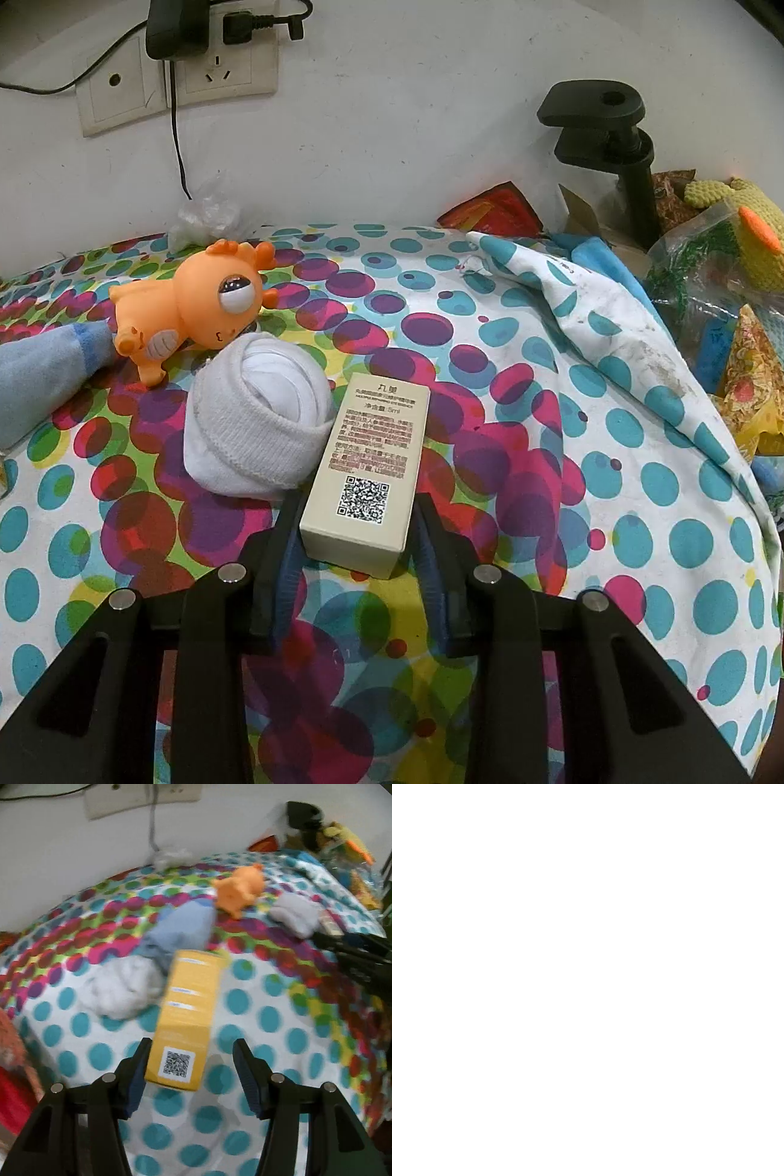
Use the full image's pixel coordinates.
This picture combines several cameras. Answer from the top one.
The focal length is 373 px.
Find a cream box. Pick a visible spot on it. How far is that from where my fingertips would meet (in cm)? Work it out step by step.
Where the fingertips would meet: at (360, 511), depth ≈ 12.9 cm
Cream box: at (369, 466), depth ≈ 10.8 cm
Ahead = object depth − fingertip depth = 10.8 − 12.9 = -2.1 cm
Right of the fingertips ≈ 0.2 cm
Down from the fingertips ≈ -2.0 cm
Total distance = √(ahead² + right² + down²) = √((-2.1)² + 0.2² + (-2.0)²) = 2.9 cm
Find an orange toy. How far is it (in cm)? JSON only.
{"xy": [196, 311], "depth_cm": 14.5}
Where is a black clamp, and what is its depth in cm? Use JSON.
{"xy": [611, 148], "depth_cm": 16.9}
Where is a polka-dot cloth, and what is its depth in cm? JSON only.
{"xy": [571, 470], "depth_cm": 13.9}
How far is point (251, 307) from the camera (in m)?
0.155
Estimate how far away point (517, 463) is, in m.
0.129
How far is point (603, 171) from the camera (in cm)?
18.5
